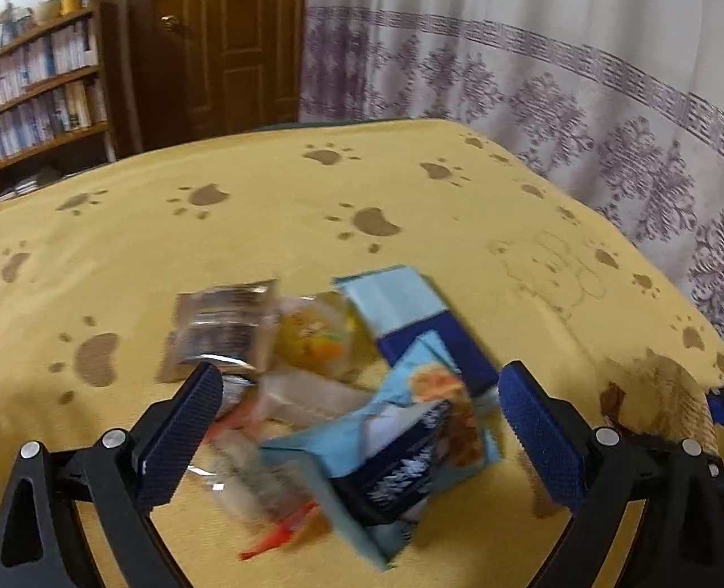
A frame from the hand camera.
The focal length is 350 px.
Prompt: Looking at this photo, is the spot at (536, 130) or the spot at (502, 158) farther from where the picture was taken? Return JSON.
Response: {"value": "spot at (536, 130)"}

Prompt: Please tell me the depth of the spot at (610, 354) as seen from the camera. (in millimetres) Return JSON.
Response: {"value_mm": 217}

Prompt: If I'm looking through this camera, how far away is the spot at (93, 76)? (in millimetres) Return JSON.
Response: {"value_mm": 835}

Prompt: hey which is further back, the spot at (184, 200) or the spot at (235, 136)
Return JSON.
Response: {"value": "spot at (235, 136)"}

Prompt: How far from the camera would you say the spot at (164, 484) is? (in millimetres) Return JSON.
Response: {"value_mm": 67}

